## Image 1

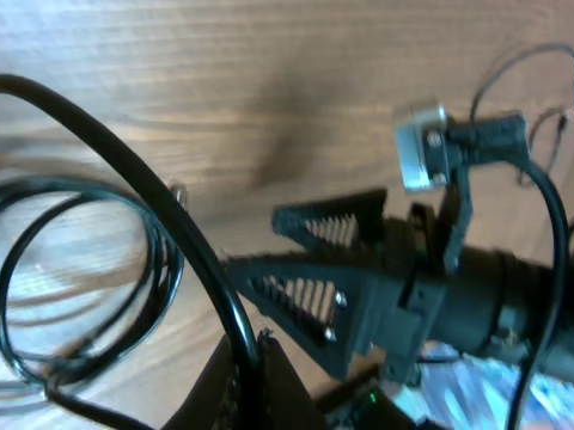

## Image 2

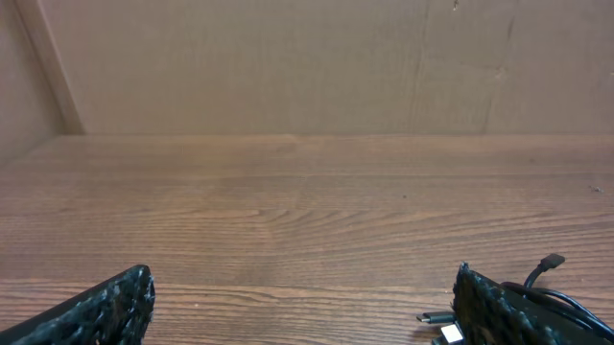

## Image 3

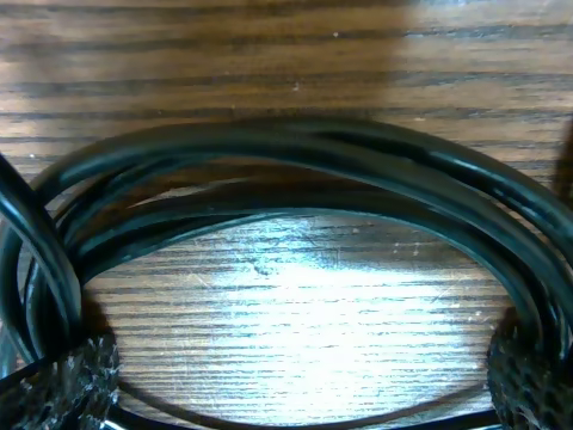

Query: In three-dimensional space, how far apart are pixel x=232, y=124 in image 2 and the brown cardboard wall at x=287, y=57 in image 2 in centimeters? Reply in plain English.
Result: Straight-line distance, pixel x=232, y=124 in image 2 to the brown cardboard wall at x=287, y=57 in image 2: 16.8 centimetres.
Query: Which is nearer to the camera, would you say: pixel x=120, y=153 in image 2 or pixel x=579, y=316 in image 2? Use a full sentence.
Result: Weighing pixel x=120, y=153 in image 2 against pixel x=579, y=316 in image 2 for camera distance, the nearer is pixel x=579, y=316 in image 2.
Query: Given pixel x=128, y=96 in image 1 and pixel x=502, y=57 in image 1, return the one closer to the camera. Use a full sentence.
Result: In the comparison between pixel x=128, y=96 in image 1 and pixel x=502, y=57 in image 1, the closer to the camera is pixel x=128, y=96 in image 1.
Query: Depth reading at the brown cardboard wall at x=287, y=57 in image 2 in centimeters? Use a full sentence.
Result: The picture puts the brown cardboard wall at x=287, y=57 in image 2 at a depth of 55.3 centimetres.
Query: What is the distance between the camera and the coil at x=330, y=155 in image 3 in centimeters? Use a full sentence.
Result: The depth at the coil at x=330, y=155 in image 3 is 6.3 centimetres.
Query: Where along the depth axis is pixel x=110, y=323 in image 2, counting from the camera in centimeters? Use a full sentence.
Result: The distance between the lens and pixel x=110, y=323 in image 2 is 7.6 centimetres.
